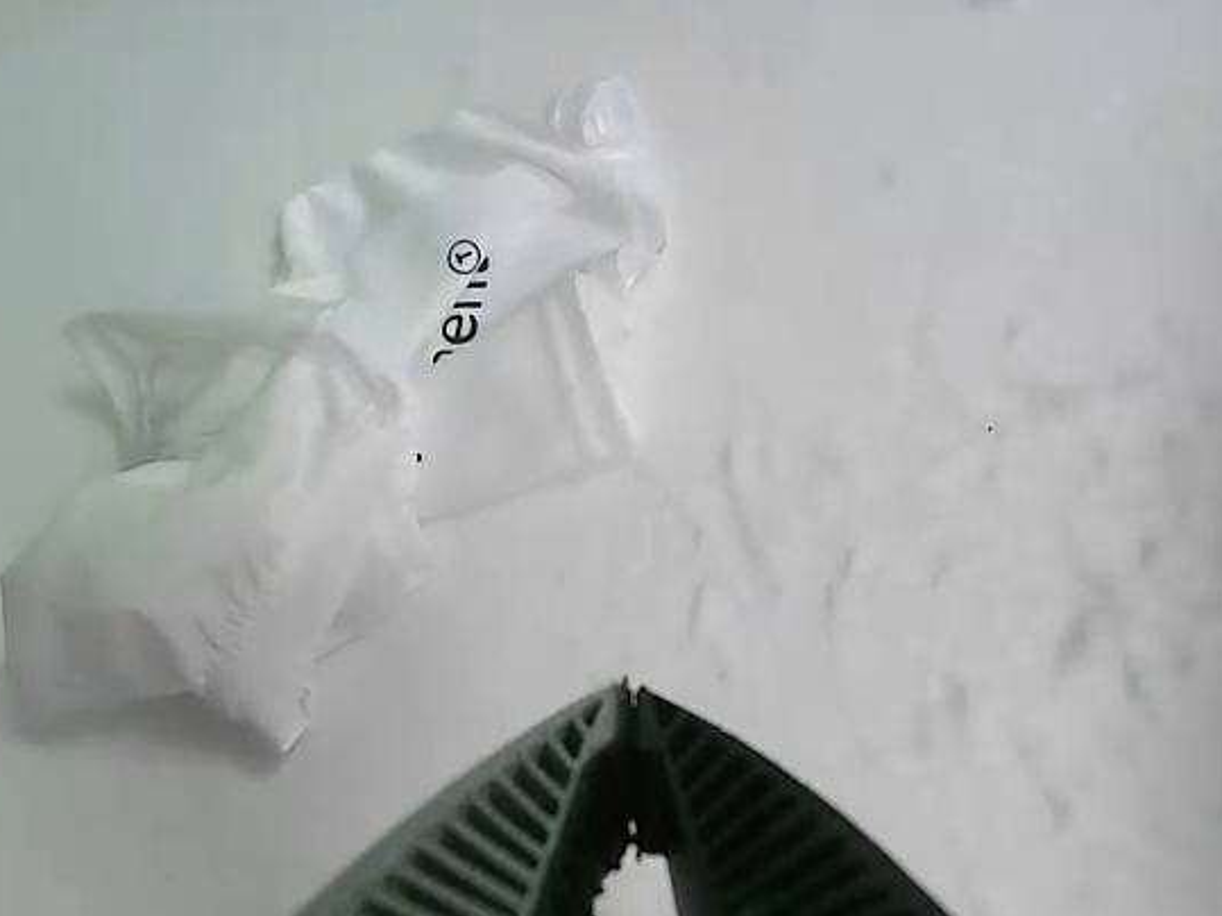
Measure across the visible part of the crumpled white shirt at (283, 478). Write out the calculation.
Physical size ~ 22.6 cm
Edges: (6, 634), (650, 272)
Size in the image = sqrt((650 - 6)**2 + (634 - 272)**2) = 739 px
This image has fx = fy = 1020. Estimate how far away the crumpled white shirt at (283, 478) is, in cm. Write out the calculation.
Distance from the camera = focal length * physical size / size in the image = 1020 * 22.6 / 739 = 31.2 cm
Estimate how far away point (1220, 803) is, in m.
0.276
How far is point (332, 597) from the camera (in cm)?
31.2
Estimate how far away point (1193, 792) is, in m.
0.278
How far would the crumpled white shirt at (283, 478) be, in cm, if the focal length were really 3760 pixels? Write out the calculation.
Distance from the camera = focal length * physical size / size in the image = 3760 * 22.6 / 739 = 115.0 cm
